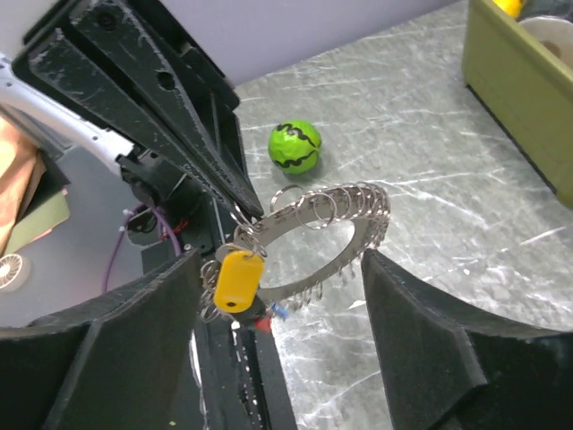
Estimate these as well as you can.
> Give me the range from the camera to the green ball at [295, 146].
about 0.507 m
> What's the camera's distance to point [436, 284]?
about 0.436 m
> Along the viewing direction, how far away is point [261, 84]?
about 0.708 m
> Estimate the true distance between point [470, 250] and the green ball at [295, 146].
about 0.272 m
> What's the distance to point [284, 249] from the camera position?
about 0.504 m
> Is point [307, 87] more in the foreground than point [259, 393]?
no
